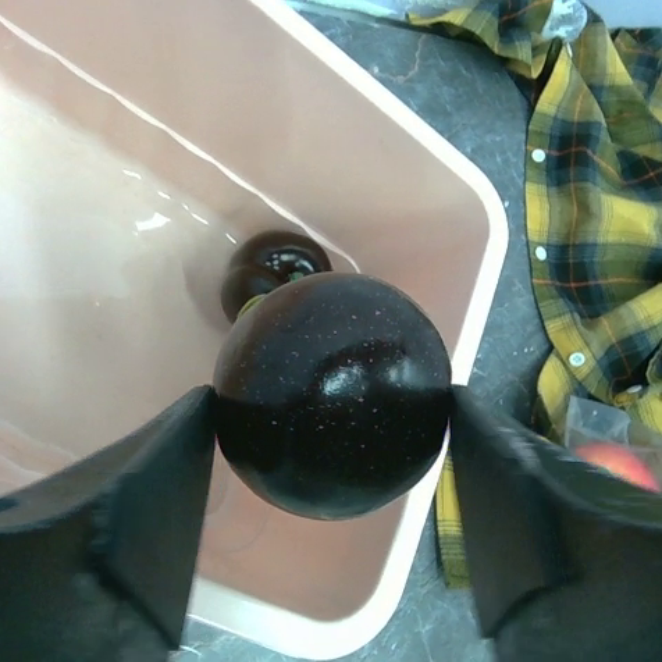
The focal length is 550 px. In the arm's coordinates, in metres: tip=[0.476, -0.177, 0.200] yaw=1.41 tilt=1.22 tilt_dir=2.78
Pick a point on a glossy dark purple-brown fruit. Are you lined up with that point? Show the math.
Glossy dark purple-brown fruit: at (333, 376)
Where the gripper would land if lowered vertically: (330, 397)
Error right in the image ≈ -0.013 m
Error up in the image ≈ 0.000 m
Image right, in the arm's axes = (cos(yaw), sin(yaw)) = (cos(1.41), sin(1.41)) = (0.160, 0.987)
Image up, in the arm's axes = (-sin(yaw), cos(yaw)) = (-0.987, 0.160)
Move = error right × image right + error up × image up = -0.013 × (0.160, 0.987) + 0.000 × (-0.987, 0.160) = (-0.002, -0.013) m
Target = tip + move = (0.476, -0.177) + (-0.002, -0.013) = (0.474, -0.190) m
Distance to move = √((-0.002)² + (-0.013)²) = 0.013 m
Lined up (within 0.02 m)? 0.013 < 0.02, so yes
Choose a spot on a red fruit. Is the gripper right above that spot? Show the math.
Red fruit: at (611, 456)
Where the gripper would land if lowered vertically: (330, 397)
Error right in the image ≈ 0.285 m
Error up in the image ≈ -0.006 m
Image right, in the arm's axes = (cos(yaw), sin(yaw)) = (cos(1.41), sin(1.41)) = (0.160, 0.987)
Image up, in the arm's axes = (-sin(yaw), cos(yaw)) = (-0.987, 0.160)
Move = error right × image right + error up × image up = 0.285 × (0.160, 0.987) + (-0.006) × (-0.987, 0.160) = (0.052, 0.280) m
Target = tip + move = (0.476, -0.177) + (0.052, 0.280) = (0.528, 0.103) m
Distance to move = √(0.052² + 0.280²) = 0.285 m
Lined up (within 0.02 m)? 0.285 ≥ 0.02, so no
